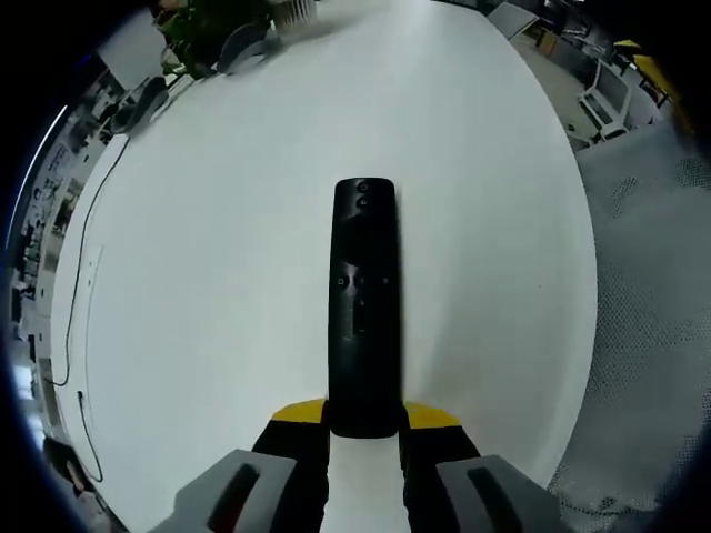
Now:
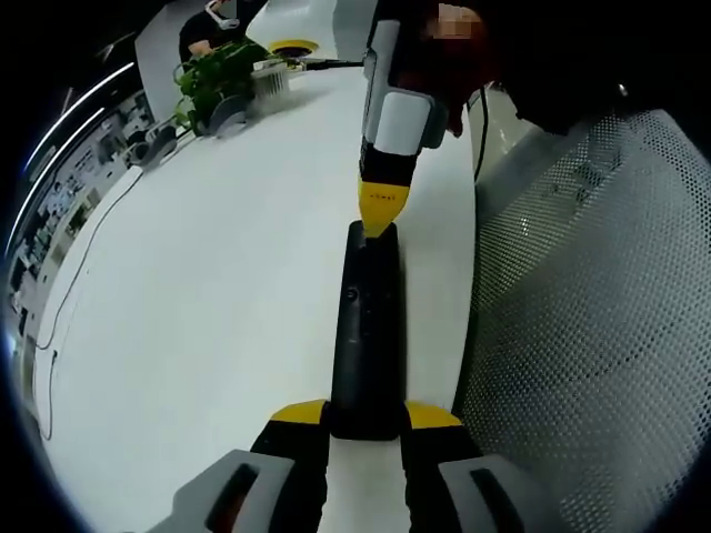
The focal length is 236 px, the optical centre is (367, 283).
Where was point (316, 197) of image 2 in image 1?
[447, 156]
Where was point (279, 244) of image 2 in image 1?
[433, 225]
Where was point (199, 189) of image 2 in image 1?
[237, 138]
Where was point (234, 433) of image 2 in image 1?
hidden
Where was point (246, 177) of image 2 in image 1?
[316, 117]
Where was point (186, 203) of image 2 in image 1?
[222, 161]
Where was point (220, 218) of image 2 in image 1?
[305, 179]
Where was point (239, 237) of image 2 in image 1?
hidden
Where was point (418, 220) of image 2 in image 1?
[555, 203]
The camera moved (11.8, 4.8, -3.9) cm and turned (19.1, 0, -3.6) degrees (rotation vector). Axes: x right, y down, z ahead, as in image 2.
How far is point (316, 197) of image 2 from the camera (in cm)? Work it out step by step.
Match in image 1: (447, 156)
Lens distortion: too large to triangulate
Depth by eye ≈ 21.9 cm
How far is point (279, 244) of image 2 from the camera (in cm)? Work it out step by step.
Match in image 1: (433, 225)
Lens distortion: small
Without the rotation = (433, 225) rotated by (-19.1, 0, 3.6) degrees = (433, 309)
Parallax in x = 433 - 279 = 154 px
Pixels from centre = 433 - 367 = 66 px
Depth = (focal length × move right - pixels from centre × move ahead) / parallax = (236 × 11.8 - 66 × (-3.9)) / 154 = (2784.8 - (-257.4)) / 154 = 3042.2 / 154 = 19.8 cm
